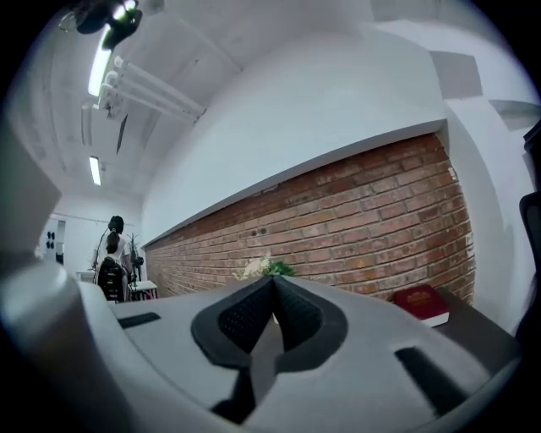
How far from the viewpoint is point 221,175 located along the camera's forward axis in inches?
32.49

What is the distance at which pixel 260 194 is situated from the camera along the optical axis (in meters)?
0.789

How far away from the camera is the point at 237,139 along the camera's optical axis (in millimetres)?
798

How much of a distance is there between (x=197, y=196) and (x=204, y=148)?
48.5 cm

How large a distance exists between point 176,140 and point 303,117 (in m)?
2.341

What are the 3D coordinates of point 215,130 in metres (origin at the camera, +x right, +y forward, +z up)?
(-0.516, 1.009, 0.756)

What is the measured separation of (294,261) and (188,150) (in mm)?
1655

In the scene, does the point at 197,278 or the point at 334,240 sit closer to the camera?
the point at 334,240

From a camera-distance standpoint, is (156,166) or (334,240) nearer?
(334,240)

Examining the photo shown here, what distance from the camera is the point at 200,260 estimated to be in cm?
104.9

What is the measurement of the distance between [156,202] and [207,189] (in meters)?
1.786

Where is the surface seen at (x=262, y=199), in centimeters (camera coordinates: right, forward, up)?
(-5.1, 77.7, 7.9)

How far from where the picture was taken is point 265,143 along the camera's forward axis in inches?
25.77

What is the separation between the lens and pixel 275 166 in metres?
0.599

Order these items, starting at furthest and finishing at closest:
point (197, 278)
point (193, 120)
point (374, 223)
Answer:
point (193, 120) > point (197, 278) > point (374, 223)

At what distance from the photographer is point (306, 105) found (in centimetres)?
55.1

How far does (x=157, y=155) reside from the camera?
200.8cm

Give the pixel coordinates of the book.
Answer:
[423, 300]
